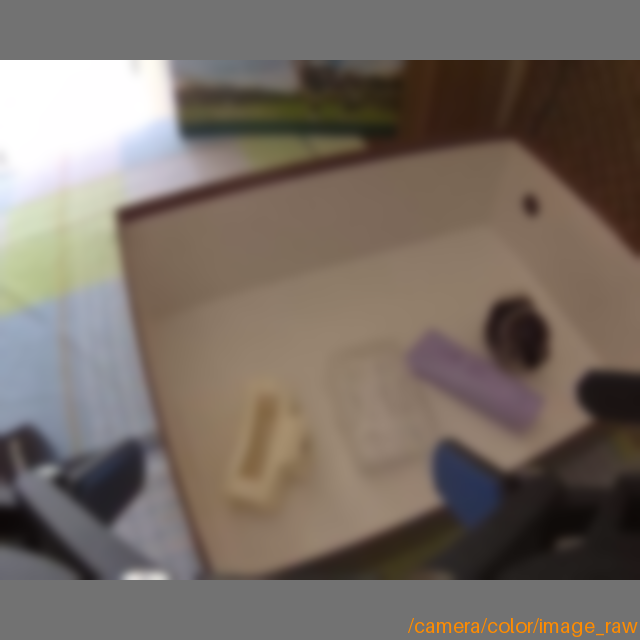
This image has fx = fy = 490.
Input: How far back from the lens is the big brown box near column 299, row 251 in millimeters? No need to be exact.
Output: About 380 millimeters
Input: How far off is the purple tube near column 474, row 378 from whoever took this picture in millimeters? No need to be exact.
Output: About 327 millimeters
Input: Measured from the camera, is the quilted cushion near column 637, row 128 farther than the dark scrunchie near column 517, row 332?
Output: Yep
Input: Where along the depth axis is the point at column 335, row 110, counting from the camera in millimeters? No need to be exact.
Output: About 524 millimeters
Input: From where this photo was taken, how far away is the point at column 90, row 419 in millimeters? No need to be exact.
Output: About 316 millimeters
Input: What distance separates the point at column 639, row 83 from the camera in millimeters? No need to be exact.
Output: About 530 millimeters
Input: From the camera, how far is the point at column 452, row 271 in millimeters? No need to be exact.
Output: About 416 millimeters
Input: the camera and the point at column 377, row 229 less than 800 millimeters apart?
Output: Yep
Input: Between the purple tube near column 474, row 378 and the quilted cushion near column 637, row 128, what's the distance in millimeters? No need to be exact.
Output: About 538 millimeters
